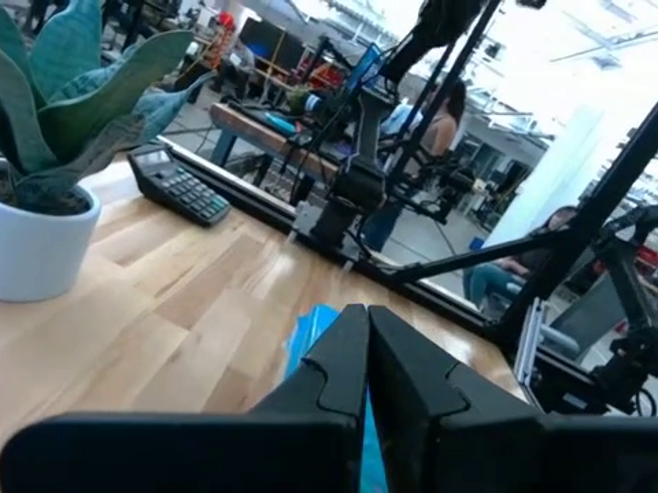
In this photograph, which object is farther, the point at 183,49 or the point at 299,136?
the point at 299,136

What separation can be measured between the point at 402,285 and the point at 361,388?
2.449 feet

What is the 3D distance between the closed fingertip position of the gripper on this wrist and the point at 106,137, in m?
0.264

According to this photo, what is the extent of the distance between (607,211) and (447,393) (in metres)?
0.775

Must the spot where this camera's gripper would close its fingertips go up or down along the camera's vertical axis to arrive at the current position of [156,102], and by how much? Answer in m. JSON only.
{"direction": "up", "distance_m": 0.136}

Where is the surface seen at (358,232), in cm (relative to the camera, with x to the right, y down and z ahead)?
(5.2, -2.5, 78.8)

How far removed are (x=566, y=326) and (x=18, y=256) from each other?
255.4 cm

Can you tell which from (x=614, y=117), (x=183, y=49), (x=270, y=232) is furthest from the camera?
(x=614, y=117)

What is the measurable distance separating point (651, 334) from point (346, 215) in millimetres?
588

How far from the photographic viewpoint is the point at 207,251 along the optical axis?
57.3 centimetres

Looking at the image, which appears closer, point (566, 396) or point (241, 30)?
point (566, 396)

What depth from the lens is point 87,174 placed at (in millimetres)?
332

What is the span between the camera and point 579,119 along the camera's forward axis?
4.279 metres

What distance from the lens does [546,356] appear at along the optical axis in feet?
2.670

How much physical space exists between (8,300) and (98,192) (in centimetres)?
26.1

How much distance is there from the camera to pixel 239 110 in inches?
73.87

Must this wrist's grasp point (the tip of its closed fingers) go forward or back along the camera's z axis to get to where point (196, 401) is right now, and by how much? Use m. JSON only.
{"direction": "forward", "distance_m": 0.227}

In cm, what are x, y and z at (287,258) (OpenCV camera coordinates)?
(-6.4, 1.8, 68.7)

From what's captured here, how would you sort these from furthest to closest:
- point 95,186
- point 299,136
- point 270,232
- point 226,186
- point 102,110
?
point 299,136 → point 226,186 → point 270,232 → point 95,186 → point 102,110

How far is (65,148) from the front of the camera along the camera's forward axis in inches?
11.98

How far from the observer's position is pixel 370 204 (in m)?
0.741

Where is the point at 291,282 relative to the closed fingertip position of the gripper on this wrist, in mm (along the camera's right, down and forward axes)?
(-63, 30, 503)

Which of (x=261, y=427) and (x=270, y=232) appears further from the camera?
(x=270, y=232)

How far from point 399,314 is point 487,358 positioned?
0.167 m

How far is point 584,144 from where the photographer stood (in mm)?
4195

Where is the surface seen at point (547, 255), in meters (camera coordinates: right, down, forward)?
(0.377, 0.015, 0.758)

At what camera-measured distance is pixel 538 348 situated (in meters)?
0.810
